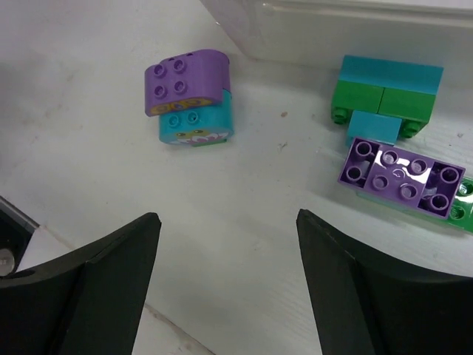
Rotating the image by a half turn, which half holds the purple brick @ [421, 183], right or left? left
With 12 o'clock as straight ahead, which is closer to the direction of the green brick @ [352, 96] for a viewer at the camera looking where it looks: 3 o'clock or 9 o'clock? 3 o'clock
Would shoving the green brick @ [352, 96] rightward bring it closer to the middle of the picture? no
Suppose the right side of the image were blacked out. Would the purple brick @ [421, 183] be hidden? yes
